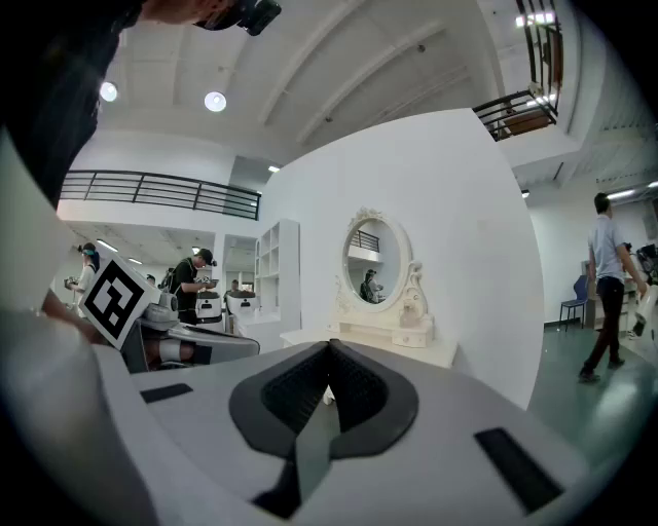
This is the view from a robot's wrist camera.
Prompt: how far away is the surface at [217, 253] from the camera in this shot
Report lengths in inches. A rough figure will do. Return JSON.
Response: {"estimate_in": 115}

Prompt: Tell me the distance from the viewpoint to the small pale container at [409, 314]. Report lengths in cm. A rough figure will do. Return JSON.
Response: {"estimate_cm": 69}

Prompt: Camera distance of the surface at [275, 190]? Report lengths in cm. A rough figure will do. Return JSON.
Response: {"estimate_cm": 280}

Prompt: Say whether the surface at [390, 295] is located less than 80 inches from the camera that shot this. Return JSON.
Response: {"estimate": true}

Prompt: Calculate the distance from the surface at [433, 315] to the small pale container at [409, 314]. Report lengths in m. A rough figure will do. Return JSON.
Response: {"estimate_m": 0.14}

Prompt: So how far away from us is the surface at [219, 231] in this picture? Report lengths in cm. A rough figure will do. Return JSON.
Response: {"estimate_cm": 301}

